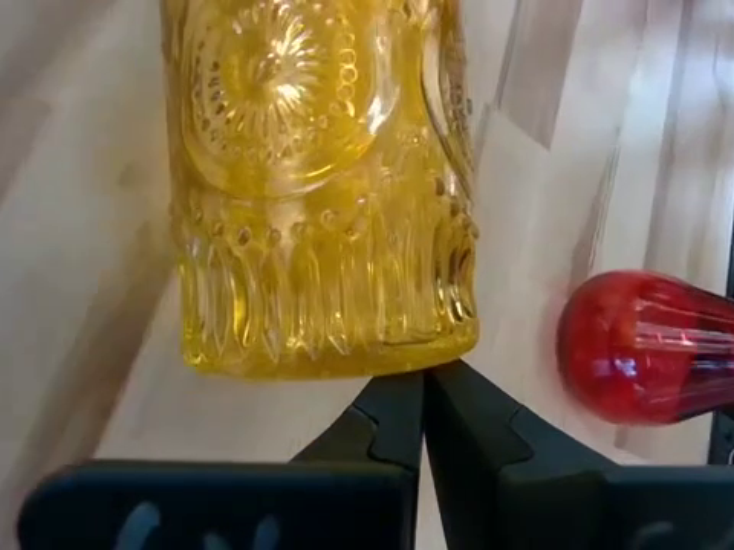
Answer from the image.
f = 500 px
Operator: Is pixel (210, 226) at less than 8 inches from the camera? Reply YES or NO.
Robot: YES
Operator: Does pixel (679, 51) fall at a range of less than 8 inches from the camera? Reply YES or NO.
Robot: NO
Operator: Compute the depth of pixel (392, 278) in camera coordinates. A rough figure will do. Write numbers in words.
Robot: Three inches
